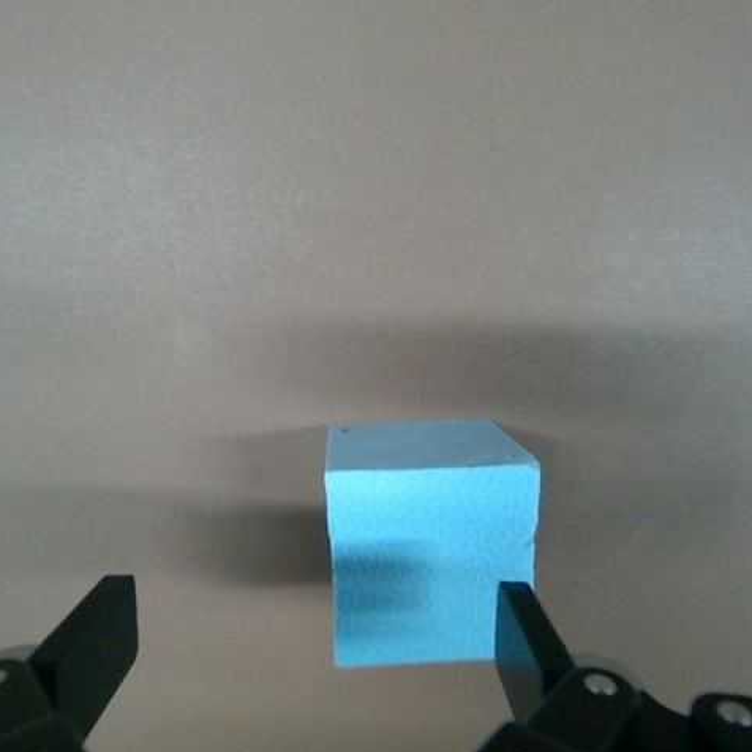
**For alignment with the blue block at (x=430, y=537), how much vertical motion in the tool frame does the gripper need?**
2 cm up

